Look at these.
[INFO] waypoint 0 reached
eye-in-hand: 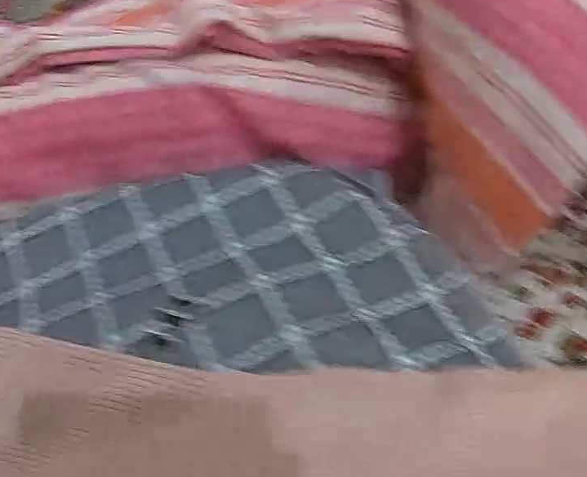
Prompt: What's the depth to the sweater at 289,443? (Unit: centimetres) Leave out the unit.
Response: 18.7

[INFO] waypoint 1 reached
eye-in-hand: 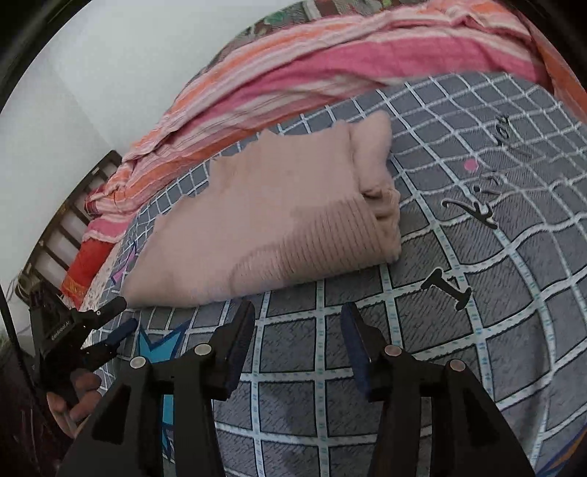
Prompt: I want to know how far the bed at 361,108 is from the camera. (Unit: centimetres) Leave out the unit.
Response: 27.4

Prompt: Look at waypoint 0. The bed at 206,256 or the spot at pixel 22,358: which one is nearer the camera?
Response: spot at pixel 22,358

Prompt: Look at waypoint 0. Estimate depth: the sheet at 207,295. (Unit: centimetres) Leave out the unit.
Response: 27.2

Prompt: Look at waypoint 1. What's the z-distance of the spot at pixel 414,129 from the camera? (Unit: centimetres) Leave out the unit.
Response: 21.5

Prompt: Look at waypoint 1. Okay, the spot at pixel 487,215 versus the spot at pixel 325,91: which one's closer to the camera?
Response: spot at pixel 487,215

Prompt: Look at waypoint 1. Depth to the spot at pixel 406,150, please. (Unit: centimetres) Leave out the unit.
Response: 20.4

